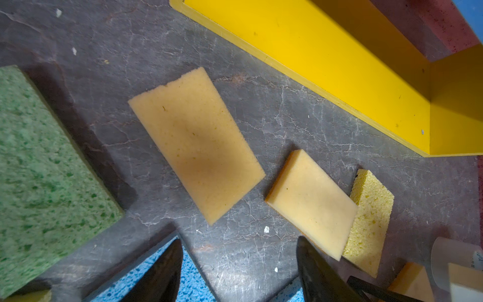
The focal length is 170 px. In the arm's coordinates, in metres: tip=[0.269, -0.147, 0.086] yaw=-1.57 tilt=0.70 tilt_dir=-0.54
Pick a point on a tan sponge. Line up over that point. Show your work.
Tan sponge: at (195, 146)
Going straight down, the gripper lands at: (210, 220)
Error right in the image ≈ -0.014 m
Error up in the image ≈ 0.060 m
Image right, in the arm's axes = (cos(yaw), sin(yaw)) = (cos(-1.57), sin(-1.57)) = (0.001, -1.000)
Image up, in the arm's axes = (-sin(yaw), cos(yaw)) = (1.000, 0.001)
Move = error right × image right + error up × image up = -0.014 × (0.001, -1.000) + 0.060 × (1.000, 0.001) = (0.060, 0.014) m
Target = tip + move = (0.269, -0.147) + (0.060, 0.014) = (0.329, -0.133) m
Length of the move = √(0.060² + 0.014²) = 0.062 m
Lined up before moving (within 0.02 m)? 0.062 ≥ 0.02, so no
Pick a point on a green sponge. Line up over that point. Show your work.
Green sponge: at (39, 170)
Going straight down, the gripper lands at: (210, 220)
Error right in the image ≈ -0.115 m
Error up in the image ≈ 0.041 m
Image right, in the arm's axes = (cos(yaw), sin(yaw)) = (cos(-1.57), sin(-1.57)) = (0.001, -1.000)
Image up, in the arm's axes = (-sin(yaw), cos(yaw)) = (1.000, 0.001)
Move = error right × image right + error up × image up = -0.115 × (0.001, -1.000) + 0.041 × (1.000, 0.001) = (0.041, 0.115) m
Target = tip + move = (0.269, -0.147) + (0.041, 0.115) = (0.310, -0.032) m
Length of the move = √(0.041² + 0.115²) = 0.122 m
Lined up before moving (within 0.02 m)? 0.122 ≥ 0.02, so no
